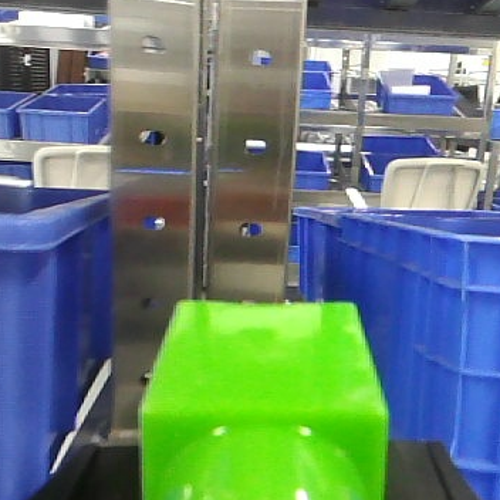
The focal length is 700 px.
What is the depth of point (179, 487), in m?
0.083
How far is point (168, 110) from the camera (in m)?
0.391
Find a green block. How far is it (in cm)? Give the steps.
Location: (262, 371)
Endpoints: (142, 480), (385, 482)
Size in pixels = sqrt((385 - 142)^2 + (482 - 480)^2) = 243 px
True size ≈ 3.0 cm
Depth = focal length * true size / size in pixels = 700 * 3.0 / 243 = 8.6 cm
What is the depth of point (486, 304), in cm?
37.2
